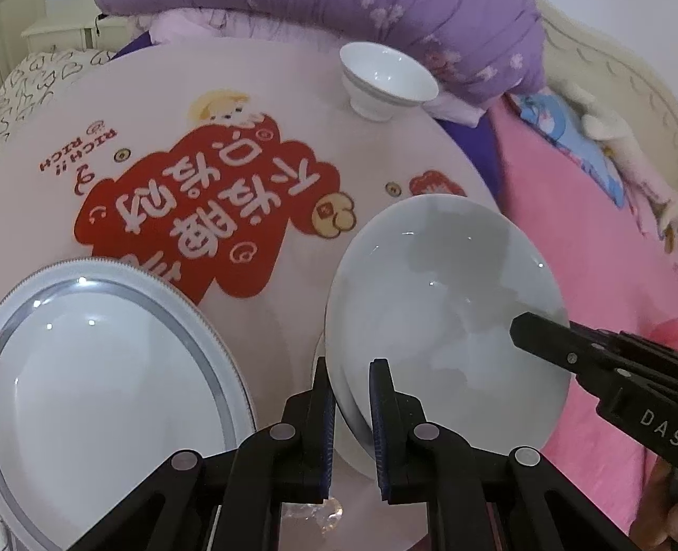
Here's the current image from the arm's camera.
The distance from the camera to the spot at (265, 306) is 22.3 cm.
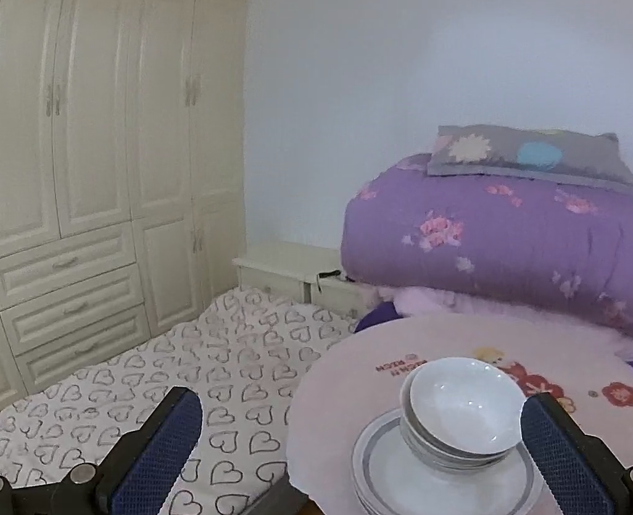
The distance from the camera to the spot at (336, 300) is 168.3 cm.
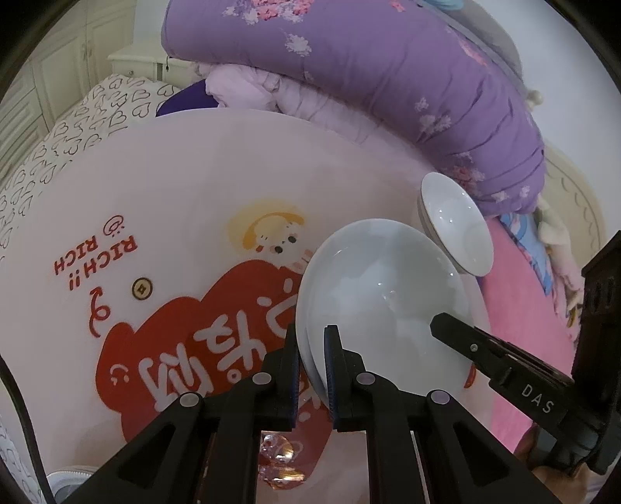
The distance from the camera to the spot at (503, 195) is 35.3 cm.
